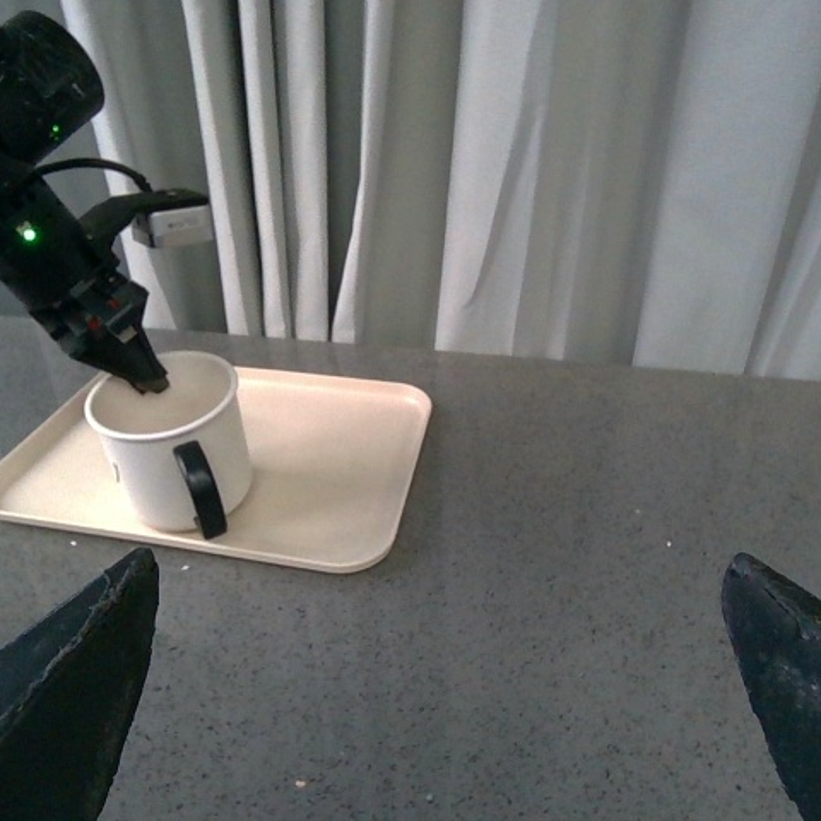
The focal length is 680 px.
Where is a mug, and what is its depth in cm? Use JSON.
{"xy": [173, 443], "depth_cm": 40.1}
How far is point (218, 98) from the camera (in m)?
0.577
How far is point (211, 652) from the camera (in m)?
0.376
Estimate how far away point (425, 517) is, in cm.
47.1
